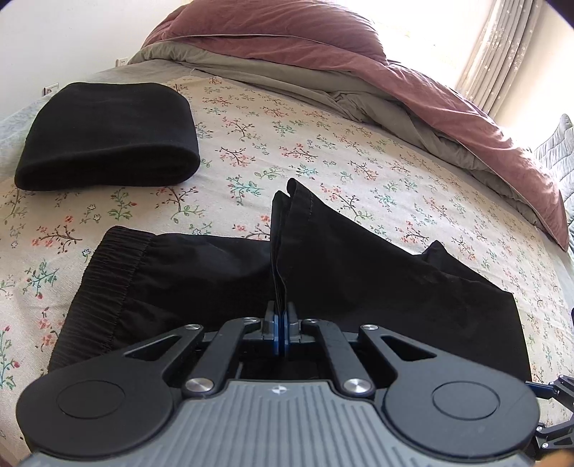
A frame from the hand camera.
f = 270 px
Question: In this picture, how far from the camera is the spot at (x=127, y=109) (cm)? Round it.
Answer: 30 centimetres

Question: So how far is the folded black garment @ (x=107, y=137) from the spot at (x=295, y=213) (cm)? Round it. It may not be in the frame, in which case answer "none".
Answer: 24 centimetres

